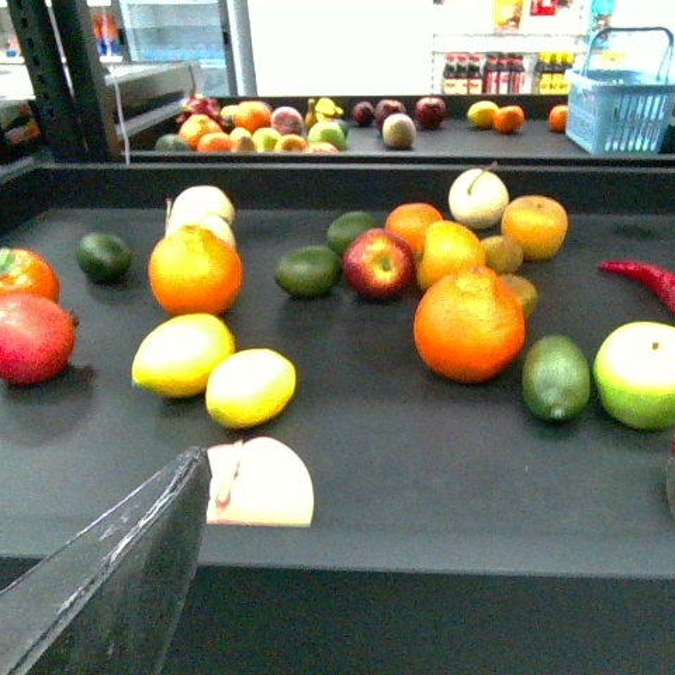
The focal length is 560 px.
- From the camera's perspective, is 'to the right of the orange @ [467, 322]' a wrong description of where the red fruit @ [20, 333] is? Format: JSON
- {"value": "yes"}
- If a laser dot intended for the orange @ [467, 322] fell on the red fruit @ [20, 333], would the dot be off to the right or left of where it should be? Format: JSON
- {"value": "left"}
